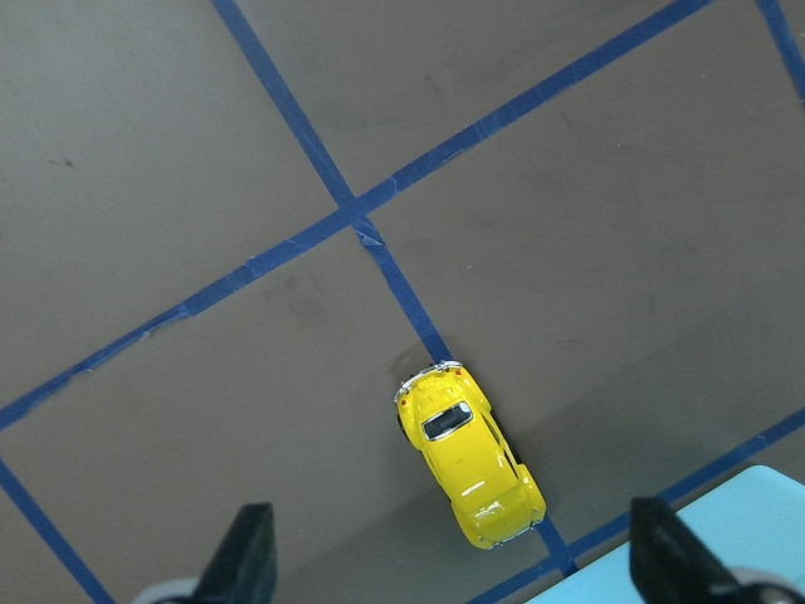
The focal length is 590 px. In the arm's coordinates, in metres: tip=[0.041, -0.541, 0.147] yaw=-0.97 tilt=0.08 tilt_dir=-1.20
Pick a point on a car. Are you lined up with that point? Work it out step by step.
Car: at (445, 418)
Where the gripper would land: (403, 368)
Error right in the image ≈ 0.019 m
Error up in the image ≈ -0.019 m
Image right, in the arm's axes = (cos(yaw), sin(yaw)) = (cos(-0.97), sin(-0.97)) = (0.565, -0.825)
Image up, in the arm's axes = (-sin(yaw), cos(yaw)) = (0.825, 0.565)
Move = error right × image right + error up × image up = 0.019 × (0.565, -0.825) + (-0.019) × (0.825, 0.565) = (-0.005, -0.026) m
Goal = tip + move = (0.041, -0.541) + (-0.005, -0.026) = (0.036, -0.567) m
Length of the move = √((-0.005)² + (-0.026)²) = 0.026 m
Lined up (within 0.02 m)? 0.026 ≥ 0.02, so no
